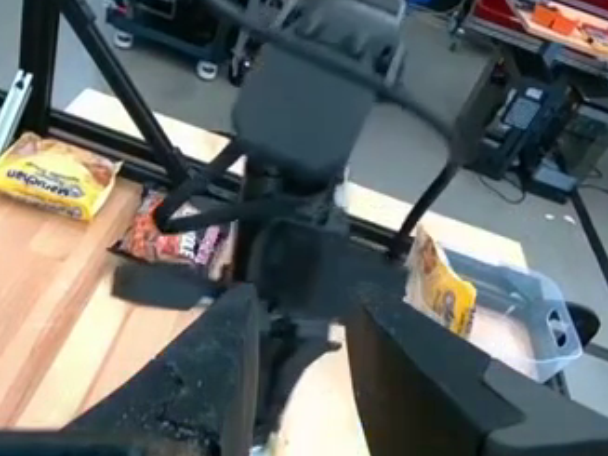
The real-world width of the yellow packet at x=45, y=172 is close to 13.9 cm.
